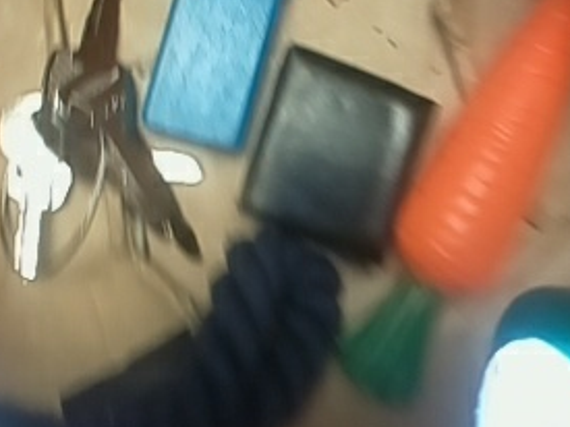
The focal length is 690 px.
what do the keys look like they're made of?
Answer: Metal
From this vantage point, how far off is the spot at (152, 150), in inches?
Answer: Estimated at 7.4 inches.
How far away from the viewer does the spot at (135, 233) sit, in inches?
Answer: Looks like 7.5 inches.
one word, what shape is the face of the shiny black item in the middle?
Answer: Square
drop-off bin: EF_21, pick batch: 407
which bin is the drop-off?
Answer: EF_21
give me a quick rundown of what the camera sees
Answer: A blurry close-up of a bunch of keys, a blue block, a shiny black square item, an orange toy carrot with a green top and a twisted navy rope on a tan surface.
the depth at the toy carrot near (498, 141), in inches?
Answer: Approximately 7.0 inches.
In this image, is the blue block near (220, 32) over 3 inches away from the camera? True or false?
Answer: True
